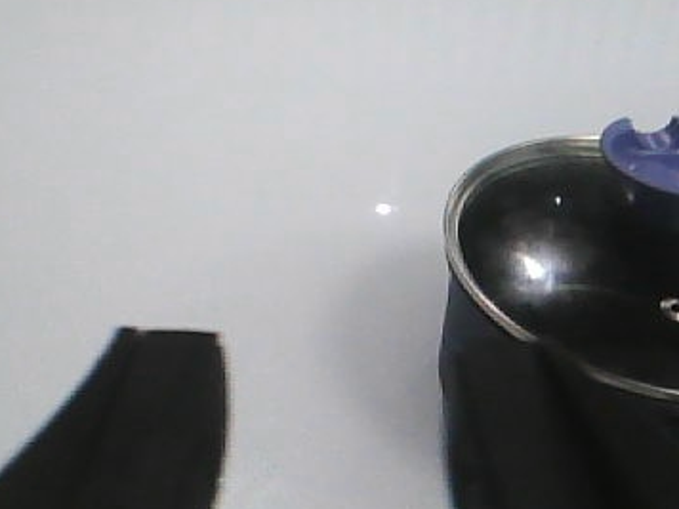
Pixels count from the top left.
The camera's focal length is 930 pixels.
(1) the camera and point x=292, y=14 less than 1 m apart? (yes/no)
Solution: yes
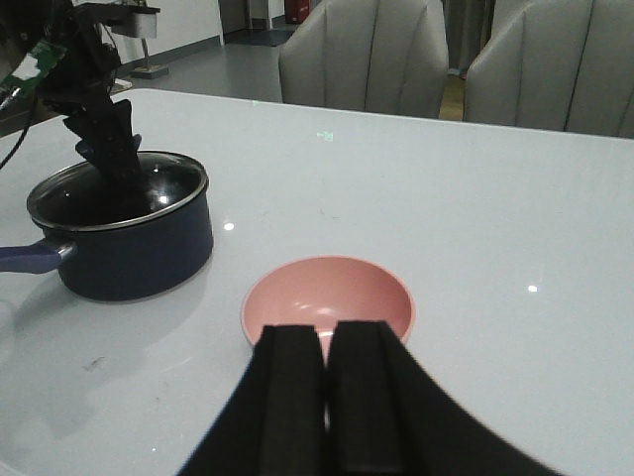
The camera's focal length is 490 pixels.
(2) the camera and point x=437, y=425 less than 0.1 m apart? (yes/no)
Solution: yes
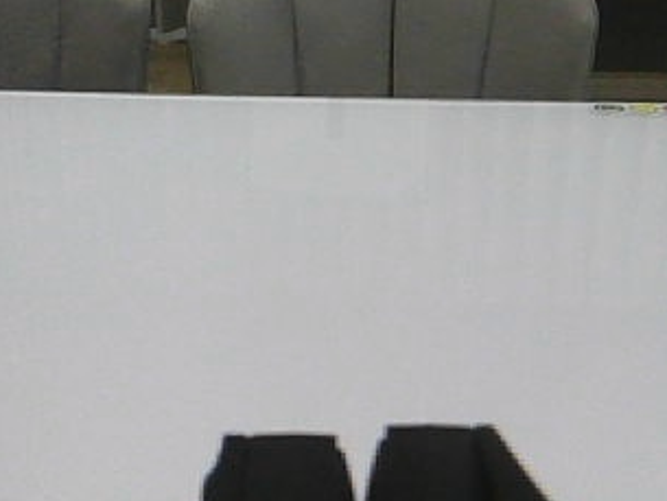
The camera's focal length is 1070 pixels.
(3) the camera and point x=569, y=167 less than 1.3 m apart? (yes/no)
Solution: yes
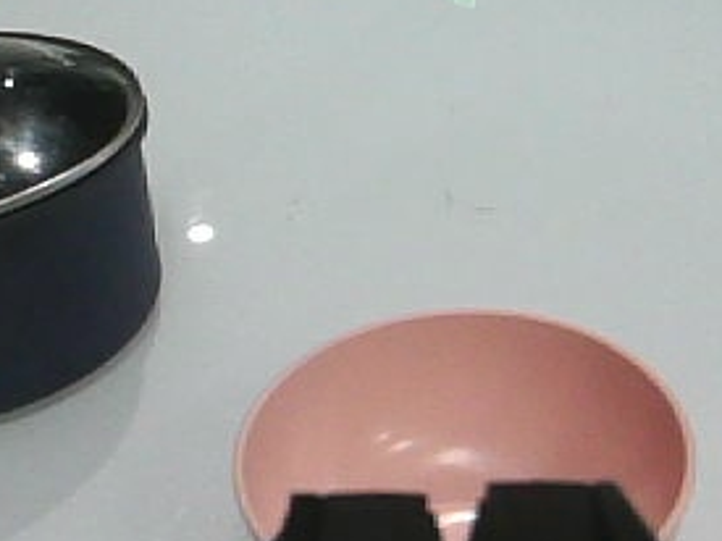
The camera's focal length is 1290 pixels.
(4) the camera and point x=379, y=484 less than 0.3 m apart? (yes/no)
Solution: no
